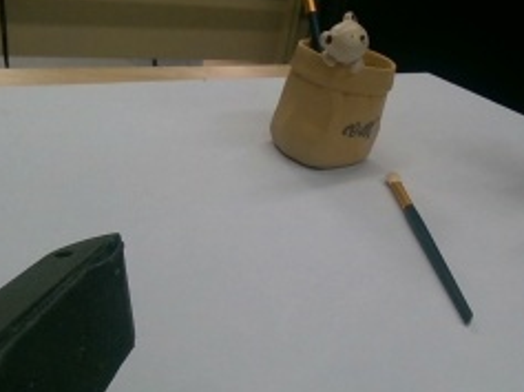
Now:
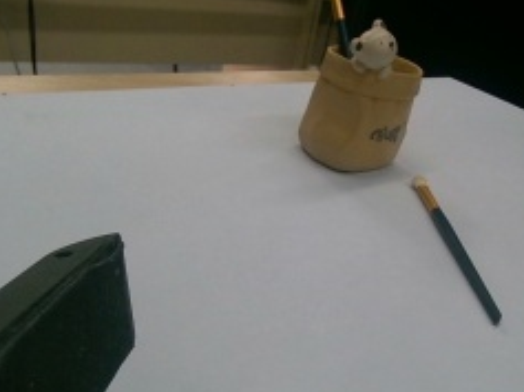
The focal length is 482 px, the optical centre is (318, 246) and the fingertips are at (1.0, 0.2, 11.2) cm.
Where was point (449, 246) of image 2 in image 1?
[422, 244]
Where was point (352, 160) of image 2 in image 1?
[325, 156]
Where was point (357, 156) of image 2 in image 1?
[329, 152]
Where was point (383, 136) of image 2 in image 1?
[356, 131]
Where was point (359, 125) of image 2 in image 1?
[331, 120]
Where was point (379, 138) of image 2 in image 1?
[351, 133]
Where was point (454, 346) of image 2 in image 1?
[425, 347]
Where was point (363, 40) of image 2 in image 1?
[333, 34]
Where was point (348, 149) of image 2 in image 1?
[320, 145]
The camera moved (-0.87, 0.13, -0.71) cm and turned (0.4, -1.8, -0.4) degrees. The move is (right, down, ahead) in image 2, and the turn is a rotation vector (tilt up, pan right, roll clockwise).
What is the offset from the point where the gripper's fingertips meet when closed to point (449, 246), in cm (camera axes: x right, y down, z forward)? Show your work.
In image 1: (422, 244)
Lens distortion: small
Corrected for the turn = (422, 244) rotated by (-0.4, 1.8, 0.4) degrees = (438, 248)
Shift in x = 438 - 449 = -11 px
Pixels from centre = 438 - 318 = 120 px
Depth = (focal length × move right - pixels from centre × move ahead) / shift = (482 × (-0.87) - 120 × (-0.71)) / (-11) = (-419.34 - (-85.2)) / (-11) = -334.14 / (-11) = 30.4 cm
Right of the camera = (x - centre x) × depth / focal length = (449 - 318) × 30.4 / 482 = 8.3 cm
Down from the camera = (y - centre y) × depth / focal length = (246 - 246) × 30.4 / 482 = 0.0 cm
Offset = (right, down, depth) - fingertips = (8.3, 0.0, 30.4) - (1.0, 0.2, 11.2) = (7.3, -0.2, 19.2) cm
Between the fingers? no
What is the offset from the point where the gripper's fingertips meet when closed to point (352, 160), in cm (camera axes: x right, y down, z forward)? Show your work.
In image 1: (325, 156)
Lens distortion: small
Corrected for the turn = (325, 156) rotated by (-0.4, 1.8, 0.4) degrees = (341, 159)
Shift in x = 341 - 352 = -11 px
Pixels from centre = 341 - 318 = 23 px
Depth = (focal length × move right - pixels from centre × move ahead) / shift = (482 × (-0.87) - 23 × (-0.71)) / (-11) = (-419.34 - (-16.33)) / (-11) = -403.01 / (-11) = 36.6 cm
Right of the camera = (x - centre x) × depth / focal length = (352 - 318) × 36.6 / 482 = 2.6 cm
Down from the camera = (y - centre y) × depth / focal length = (160 - 246) × 36.6 / 482 = -6.5 cm
Offset = (right, down, depth) - fingertips = (2.6, -6.5, 36.6) - (1.0, 0.2, 11.2) = (1.6, -6.7, 25.4) cm
Between the fingers? no
